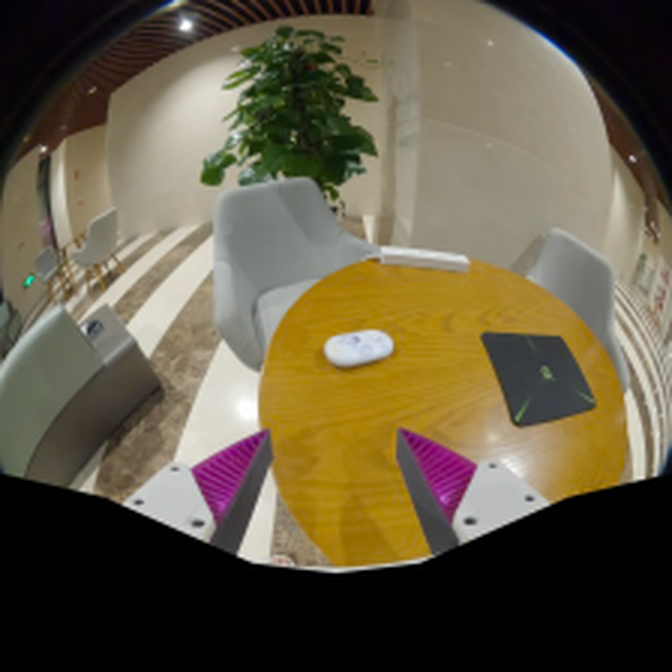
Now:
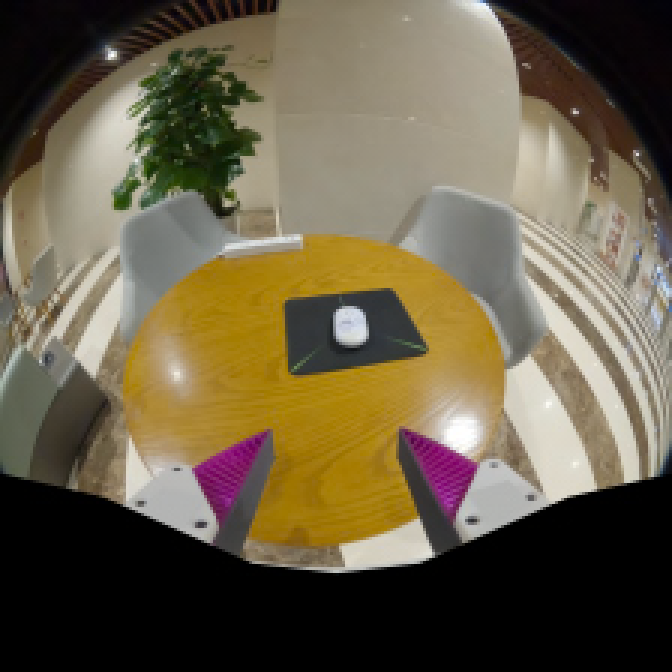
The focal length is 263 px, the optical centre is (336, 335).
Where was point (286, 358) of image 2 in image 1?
[505, 405]
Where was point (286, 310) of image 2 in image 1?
[486, 344]
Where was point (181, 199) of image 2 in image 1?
[294, 184]
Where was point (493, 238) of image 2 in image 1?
[595, 290]
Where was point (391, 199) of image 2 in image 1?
[514, 233]
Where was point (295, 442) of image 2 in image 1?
hidden
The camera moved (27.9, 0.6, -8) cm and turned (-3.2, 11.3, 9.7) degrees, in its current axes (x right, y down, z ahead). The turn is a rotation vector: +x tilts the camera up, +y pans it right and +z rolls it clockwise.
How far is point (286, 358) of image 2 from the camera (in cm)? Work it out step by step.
Same point in image 1: (505, 405)
Lens distortion: too large to triangulate
Estimated depth ≈ 44.4 cm
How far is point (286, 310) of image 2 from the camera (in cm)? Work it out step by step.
Same point in image 1: (486, 344)
Lens distortion: too large to triangulate
Estimated depth ≈ 53.1 cm
